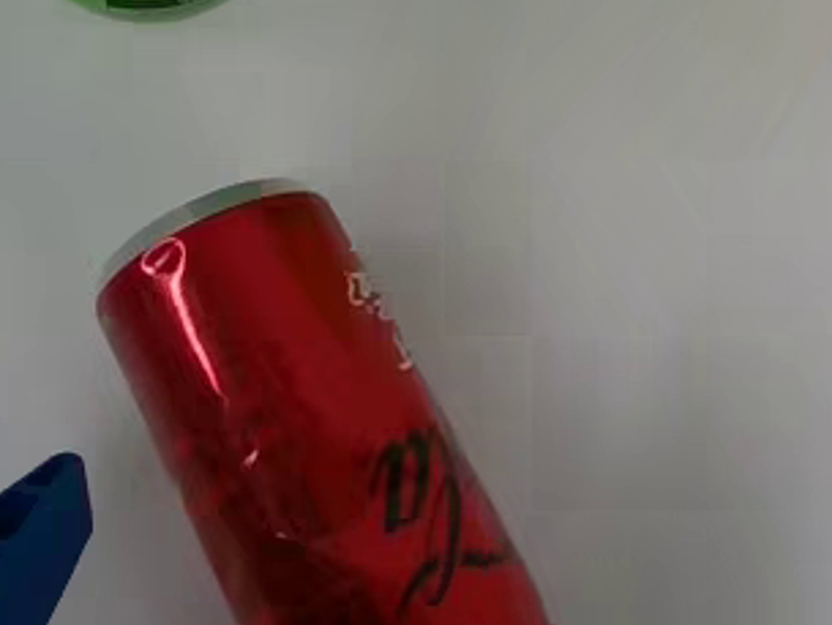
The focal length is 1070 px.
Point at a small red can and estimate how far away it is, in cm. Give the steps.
Pixel: (328, 481)
Edges: (197, 531), (434, 407)
Size in the image = sqrt((434 - 197)^2 + (531 - 407)^2) = 267 px
True size: about 4.9 cm
Distance from the camera = focal length * true size / size in the image = 1070 * 4.9 / 267 = 19.6 cm
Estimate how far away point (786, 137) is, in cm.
30.1
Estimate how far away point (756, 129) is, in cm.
30.0
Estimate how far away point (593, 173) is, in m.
0.284
